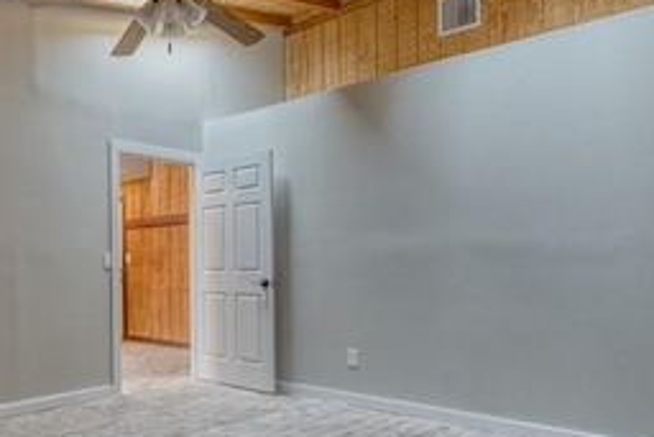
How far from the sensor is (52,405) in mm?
4324

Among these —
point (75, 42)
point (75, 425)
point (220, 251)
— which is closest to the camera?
point (75, 425)

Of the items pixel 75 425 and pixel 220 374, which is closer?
pixel 75 425

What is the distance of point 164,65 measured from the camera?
17.8ft

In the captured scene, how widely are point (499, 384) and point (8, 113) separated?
3.77 metres

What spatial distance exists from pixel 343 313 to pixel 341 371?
1.48 feet

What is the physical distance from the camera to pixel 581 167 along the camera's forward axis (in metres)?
4.14

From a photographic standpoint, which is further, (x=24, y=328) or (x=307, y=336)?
(x=307, y=336)

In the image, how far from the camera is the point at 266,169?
5329 mm

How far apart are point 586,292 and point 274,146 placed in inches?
101

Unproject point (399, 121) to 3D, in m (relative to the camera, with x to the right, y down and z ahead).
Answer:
(0.45, -0.67, 4.85)

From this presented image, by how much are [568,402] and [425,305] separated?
103cm

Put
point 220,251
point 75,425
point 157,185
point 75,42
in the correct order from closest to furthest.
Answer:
point 75,425
point 75,42
point 220,251
point 157,185

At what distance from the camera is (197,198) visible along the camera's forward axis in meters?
5.80

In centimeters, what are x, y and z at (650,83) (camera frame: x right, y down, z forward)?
(164, -70, 397)

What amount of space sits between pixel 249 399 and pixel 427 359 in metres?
1.41

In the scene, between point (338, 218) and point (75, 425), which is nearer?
point (75, 425)

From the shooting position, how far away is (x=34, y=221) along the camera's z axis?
439cm

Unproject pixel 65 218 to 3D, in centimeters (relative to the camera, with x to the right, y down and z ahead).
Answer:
(-200, 0, 459)

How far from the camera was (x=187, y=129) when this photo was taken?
5.61 meters

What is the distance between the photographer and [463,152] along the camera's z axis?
4.56m

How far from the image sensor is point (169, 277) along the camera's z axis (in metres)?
8.03

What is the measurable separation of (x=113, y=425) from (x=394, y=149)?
2.76 m
